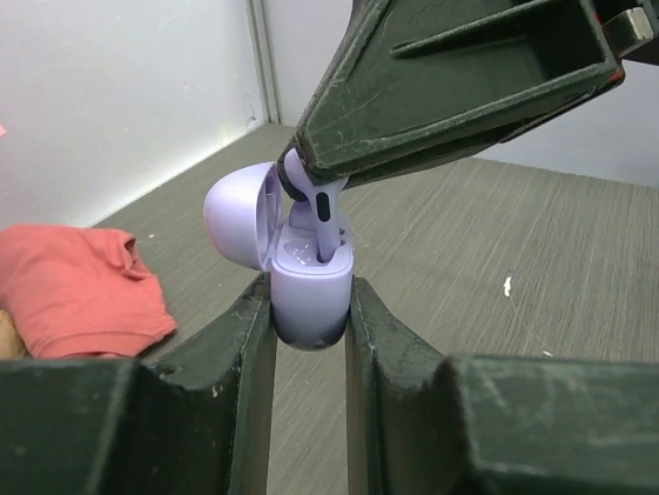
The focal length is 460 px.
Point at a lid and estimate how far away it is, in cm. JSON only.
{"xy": [244, 201], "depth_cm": 10.9}
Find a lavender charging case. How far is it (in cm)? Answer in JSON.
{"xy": [249, 229], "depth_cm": 10.7}
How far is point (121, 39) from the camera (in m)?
0.673
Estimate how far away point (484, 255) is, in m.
0.526
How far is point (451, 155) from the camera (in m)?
0.142
